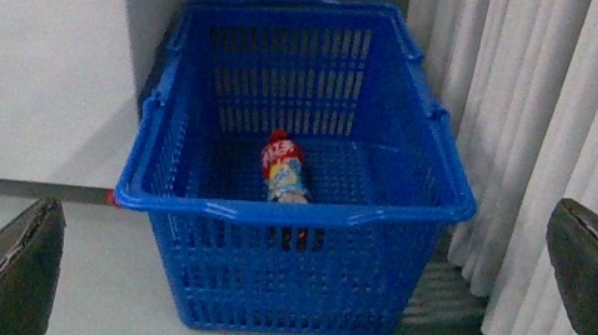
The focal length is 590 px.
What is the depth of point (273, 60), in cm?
92.6
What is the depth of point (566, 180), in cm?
52.9
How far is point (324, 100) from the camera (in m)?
0.955
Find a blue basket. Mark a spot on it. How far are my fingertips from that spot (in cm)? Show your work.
Where the fingertips would meet: at (299, 219), depth: about 10.0 cm
Blue basket: at (327, 71), depth: about 93.3 cm
Forward = object depth - fingertip depth = 93.3 - 10.0 = 83.3 cm
Right of the fingertips: about 10.9 cm
Down from the fingertips: about -4.6 cm
Straight-line distance = sqrt(forward^2 + right^2 + down^2) = sqrt(83.3^2 + 10.9^2 + (-4.6)^2) = 84.1 cm
